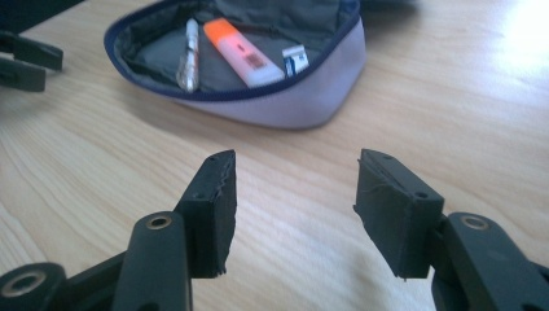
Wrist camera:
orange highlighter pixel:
x=244, y=51
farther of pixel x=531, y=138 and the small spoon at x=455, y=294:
Not in view.
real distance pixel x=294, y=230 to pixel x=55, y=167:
18.6 centimetres.
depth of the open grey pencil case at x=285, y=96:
15.9 centimetres.
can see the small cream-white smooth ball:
NO.
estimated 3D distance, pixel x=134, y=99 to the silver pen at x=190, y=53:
6.4 centimetres.
